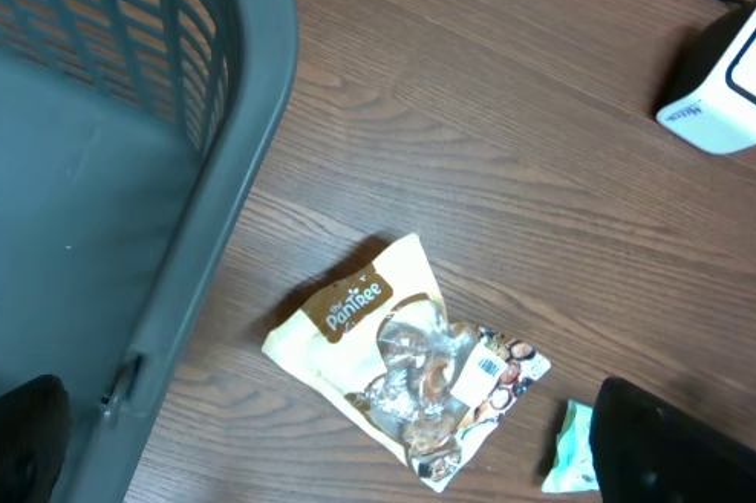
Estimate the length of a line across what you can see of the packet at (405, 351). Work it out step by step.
Real span: about 19.7 cm
Edge pixels: (330, 285), (495, 429)
Apparent span = sqrt((495 - 330)^2 + (429 - 285)^2) = 219 px
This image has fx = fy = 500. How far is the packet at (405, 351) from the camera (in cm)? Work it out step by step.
Depth = focal length * real span / apparent span = 500 * 19.7 / 219 = 45.0 cm
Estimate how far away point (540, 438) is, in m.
0.463
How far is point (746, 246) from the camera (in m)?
0.514
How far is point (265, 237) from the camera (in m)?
0.432
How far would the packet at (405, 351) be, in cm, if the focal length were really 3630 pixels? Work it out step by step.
Depth = focal length * real span / apparent span = 3630 * 19.7 / 219 = 326.5 cm
